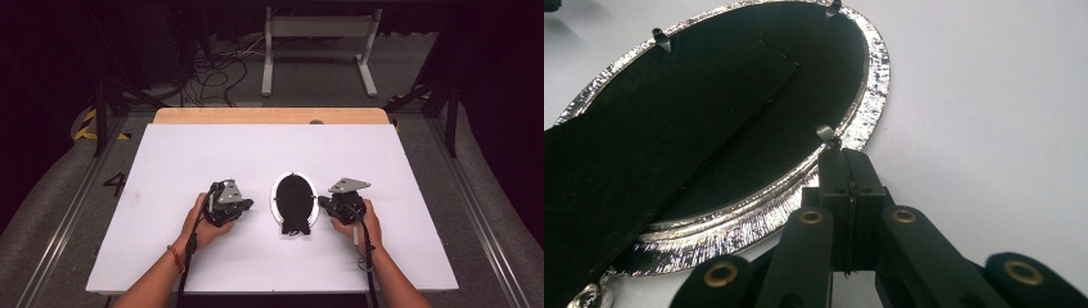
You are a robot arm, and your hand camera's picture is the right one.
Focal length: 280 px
Prompt: Tell me how far into the scene the spot at 1048,226 sits, measured from the camera. Roughly is fine. Tell me briefly.
Response: The camera is 11 centimetres from the spot at 1048,226.

Prompt: Camera distance of the black backing located at 737,116? Roughly is fine. Tell me briefly.
Response: Depth: 13 centimetres.

Prompt: Checking: how far is the spot at 927,229 from the black backing located at 737,116? Roughly is fine. Tell me briefly.
Response: Roughly 10 centimetres.

